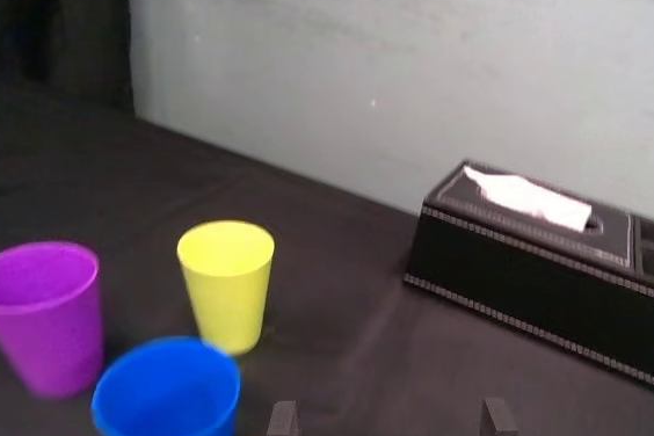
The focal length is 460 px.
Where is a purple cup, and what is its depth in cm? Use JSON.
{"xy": [46, 314], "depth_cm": 24.3}
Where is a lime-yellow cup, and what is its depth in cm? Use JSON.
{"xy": [226, 282], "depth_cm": 29.0}
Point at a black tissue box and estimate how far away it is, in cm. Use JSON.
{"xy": [565, 269], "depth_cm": 35.9}
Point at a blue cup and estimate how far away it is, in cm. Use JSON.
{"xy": [166, 423], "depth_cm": 25.6}
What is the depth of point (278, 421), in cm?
16.4
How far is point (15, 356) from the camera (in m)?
0.262
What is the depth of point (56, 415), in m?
0.279
